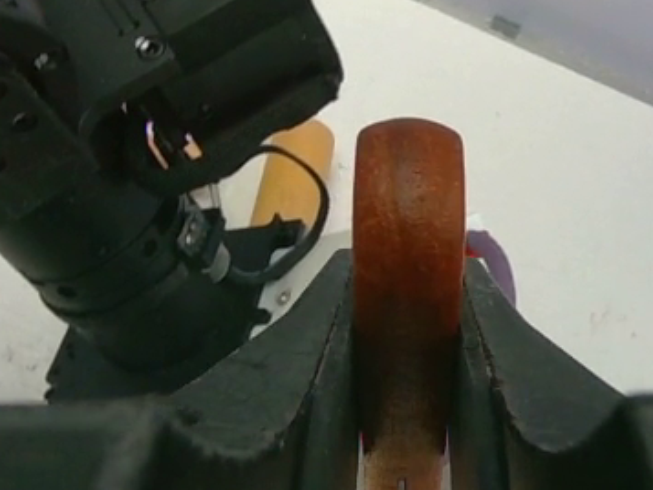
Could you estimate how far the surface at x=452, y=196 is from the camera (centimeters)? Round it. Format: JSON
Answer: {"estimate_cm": 10}
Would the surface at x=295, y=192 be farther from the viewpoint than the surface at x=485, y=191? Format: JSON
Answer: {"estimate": false}
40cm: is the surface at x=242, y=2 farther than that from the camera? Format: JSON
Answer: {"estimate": false}
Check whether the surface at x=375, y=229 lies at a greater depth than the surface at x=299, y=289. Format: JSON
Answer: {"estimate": false}
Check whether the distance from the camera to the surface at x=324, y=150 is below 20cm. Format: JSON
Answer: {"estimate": false}
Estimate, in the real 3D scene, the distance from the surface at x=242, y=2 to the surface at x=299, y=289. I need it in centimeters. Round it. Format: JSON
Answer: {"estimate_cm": 12}
